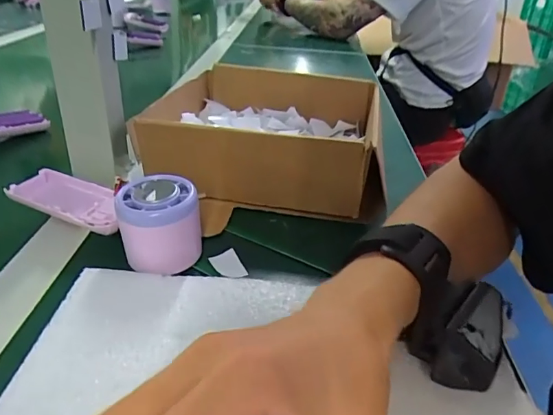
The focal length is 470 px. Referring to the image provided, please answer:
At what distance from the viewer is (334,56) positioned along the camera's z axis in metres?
1.00

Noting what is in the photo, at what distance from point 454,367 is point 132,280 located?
20.4 cm

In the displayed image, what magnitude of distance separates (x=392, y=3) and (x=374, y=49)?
0.29 metres

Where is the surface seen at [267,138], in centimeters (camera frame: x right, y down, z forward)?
(-0.7, -5.6, 37.9)

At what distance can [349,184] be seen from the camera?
39.1cm

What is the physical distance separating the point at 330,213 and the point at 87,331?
8.54 inches

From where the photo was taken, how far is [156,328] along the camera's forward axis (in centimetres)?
28.0

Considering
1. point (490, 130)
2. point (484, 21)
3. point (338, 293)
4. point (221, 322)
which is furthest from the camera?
point (484, 21)

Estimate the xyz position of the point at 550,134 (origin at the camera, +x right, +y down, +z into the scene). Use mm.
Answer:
(154, -41, 263)

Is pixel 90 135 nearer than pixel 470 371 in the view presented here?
No

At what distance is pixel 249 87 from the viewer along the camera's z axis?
1.894 ft

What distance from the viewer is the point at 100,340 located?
270 millimetres

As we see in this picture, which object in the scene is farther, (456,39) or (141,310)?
(456,39)

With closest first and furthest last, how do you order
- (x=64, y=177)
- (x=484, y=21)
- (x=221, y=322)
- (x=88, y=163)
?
(x=221, y=322)
(x=64, y=177)
(x=88, y=163)
(x=484, y=21)

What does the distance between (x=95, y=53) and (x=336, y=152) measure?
0.21 meters

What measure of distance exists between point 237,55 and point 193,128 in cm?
62.6

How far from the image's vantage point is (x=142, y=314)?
28.8 centimetres

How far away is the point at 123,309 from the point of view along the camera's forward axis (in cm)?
29.2

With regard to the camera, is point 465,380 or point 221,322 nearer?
point 465,380

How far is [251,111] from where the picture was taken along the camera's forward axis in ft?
1.82

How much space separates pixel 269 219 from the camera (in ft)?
1.34

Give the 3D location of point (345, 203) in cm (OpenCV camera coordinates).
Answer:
(5.9, -0.4, 40.0)

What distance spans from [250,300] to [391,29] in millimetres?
1188
